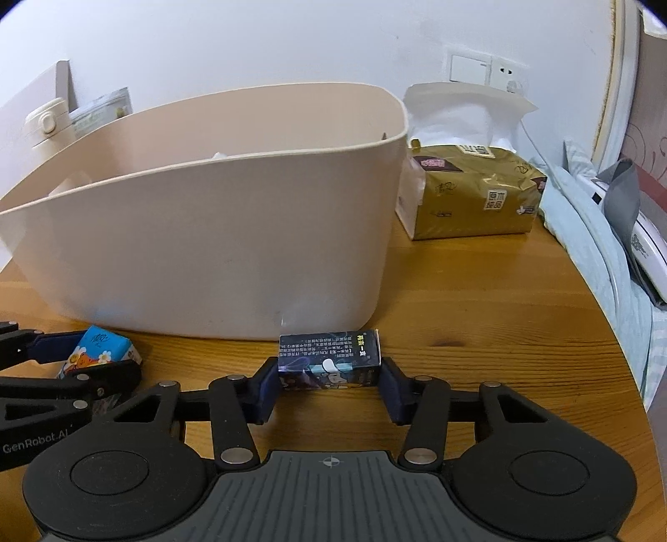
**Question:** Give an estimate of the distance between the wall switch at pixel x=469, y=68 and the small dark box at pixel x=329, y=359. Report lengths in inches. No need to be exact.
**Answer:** 22 in

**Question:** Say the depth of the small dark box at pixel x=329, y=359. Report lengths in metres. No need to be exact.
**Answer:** 0.13 m

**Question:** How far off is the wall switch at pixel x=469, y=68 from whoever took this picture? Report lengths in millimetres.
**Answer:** 403 mm

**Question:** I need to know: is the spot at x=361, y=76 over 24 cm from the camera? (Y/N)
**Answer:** Y

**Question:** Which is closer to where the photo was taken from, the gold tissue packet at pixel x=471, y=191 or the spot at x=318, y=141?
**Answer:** The gold tissue packet at pixel x=471, y=191

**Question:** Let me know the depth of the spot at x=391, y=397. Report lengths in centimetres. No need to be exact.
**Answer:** 11 cm

